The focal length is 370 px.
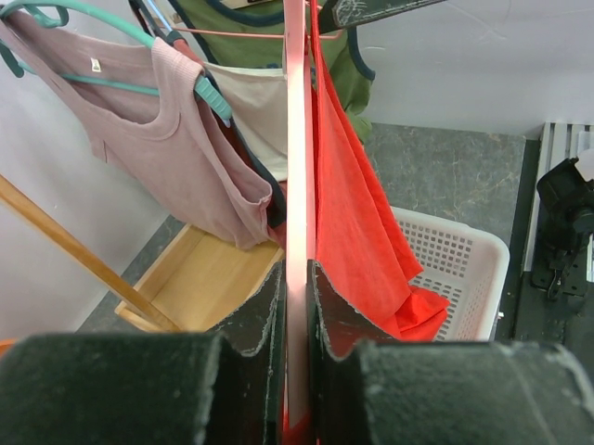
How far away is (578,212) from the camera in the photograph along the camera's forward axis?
48.3 centimetres

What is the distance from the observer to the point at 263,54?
0.623 meters

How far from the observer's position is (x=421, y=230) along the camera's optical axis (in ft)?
1.851

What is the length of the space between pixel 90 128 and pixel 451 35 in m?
0.670

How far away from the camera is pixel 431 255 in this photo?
58.2 cm

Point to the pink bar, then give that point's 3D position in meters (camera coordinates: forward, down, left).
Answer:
(295,185), at (0.138, -0.014, 0.003)

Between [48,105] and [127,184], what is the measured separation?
0.204m

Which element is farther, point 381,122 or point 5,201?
point 381,122

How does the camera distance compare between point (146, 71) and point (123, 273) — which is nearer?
point (146, 71)

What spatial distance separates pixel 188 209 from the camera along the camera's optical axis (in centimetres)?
58.6

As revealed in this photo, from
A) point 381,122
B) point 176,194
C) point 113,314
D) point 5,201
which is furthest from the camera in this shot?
point 381,122

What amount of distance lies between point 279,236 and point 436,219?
243 millimetres

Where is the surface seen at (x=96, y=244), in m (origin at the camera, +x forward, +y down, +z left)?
(0.721, 0.041, 0.412)

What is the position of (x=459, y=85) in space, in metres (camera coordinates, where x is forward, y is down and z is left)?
(0.777, -0.297, -0.339)

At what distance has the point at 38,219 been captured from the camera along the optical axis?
375mm

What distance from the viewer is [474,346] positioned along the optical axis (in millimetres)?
34

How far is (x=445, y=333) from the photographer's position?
1.775ft

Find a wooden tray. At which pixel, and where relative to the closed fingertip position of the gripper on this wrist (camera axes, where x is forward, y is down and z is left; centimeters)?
[200, 277], offset (55.7, 8.7, 19.5)

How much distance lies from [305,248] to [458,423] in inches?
3.93
